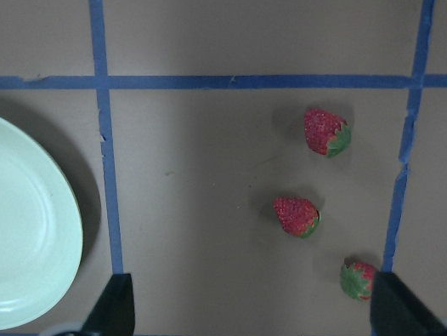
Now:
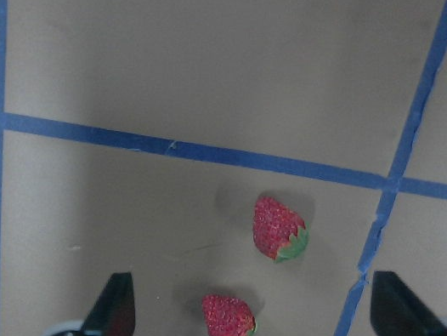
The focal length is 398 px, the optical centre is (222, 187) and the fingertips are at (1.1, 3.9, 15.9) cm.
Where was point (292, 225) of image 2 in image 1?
[336, 122]
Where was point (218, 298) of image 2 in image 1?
[286, 199]
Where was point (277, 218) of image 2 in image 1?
[322, 119]
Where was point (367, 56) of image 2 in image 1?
out of view
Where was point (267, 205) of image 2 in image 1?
[313, 113]
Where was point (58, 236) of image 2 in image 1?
[156, 167]
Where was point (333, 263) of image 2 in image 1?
[377, 158]
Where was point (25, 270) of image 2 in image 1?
[135, 198]
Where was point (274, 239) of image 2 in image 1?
[323, 135]
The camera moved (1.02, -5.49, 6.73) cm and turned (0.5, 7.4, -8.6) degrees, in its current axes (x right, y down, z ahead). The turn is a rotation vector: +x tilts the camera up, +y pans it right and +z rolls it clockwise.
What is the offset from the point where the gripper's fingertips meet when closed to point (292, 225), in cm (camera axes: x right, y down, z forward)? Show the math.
Same point in image 1: (336, 122)
Lens distortion: small
Without the rotation = (336, 122) rotated by (-0.5, -7.4, 8.6) degrees = (290, 141)
Shift in y = 141 - 225 = -84 px
Pixels from centre = 141 - 187 = -46 px
Depth = (focal length * move down - pixels from centre * move ahead) / shift = (398 * (-5.49) - (-46) * 6.73) / (-84) = (-2185.02 - (-309.58)) / (-84) = -1875.44 / (-84) = 22.3 cm
Right of the camera = (x - centre x) * depth / focal length = (292 - 222) * 22.3 / 398 = 3.9 cm
Down from the camera = (y - centre y) * depth / focal length = (225 - 187) * 22.3 / 398 = 2.1 cm
From the fingertips = (right, down, depth) - fingertips = (3.9, 2.1, 22.3) - (1.1, 3.9, 15.9) = (2.8, -1.8, 6.4) cm
Would closing now pinch that exact spot? no
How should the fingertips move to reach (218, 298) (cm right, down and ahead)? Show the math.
Same point in image 1: (286, 199)
Lens distortion: small
Without the rotation = (286, 199) rotated by (-0.5, -7.4, 8.6) degrees = (232, 208)
Shift in y = 208 - 298 = -90 px
Pixels from centre = 208 - 187 = 21 px
Depth = (focal length * move down - pixels from centre * move ahead) / shift = (398 * (-5.49) - 21 * 6.73) / (-90) = (-2185.02 - 141.33) / (-90) = -2326.35 / (-90) = 25.8 cm
Right of the camera = (x - centre x) * depth / focal length = (218 - 222) * 25.8 / 398 = -0.3 cm
Down from the camera = (y - centre y) * depth / focal length = (298 - 187) * 25.8 / 398 = 7.2 cm
From the fingertips = (right, down, depth) - fingertips = (-0.3, 7.2, 25.8) - (1.1, 3.9, 15.9) = (-1.4, 3.3, 9.9) cm
Would closing now pinch that exact spot? no
